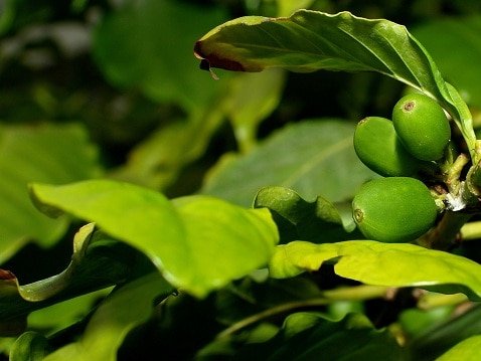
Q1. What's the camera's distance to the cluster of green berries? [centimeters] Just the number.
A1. 23

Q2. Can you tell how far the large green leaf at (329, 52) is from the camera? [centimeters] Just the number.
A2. 23

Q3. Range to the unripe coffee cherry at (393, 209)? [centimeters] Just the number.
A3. 21

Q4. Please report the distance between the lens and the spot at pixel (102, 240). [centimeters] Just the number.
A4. 21

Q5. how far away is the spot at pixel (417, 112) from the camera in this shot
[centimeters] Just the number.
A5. 22

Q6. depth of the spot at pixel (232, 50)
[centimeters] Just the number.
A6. 24

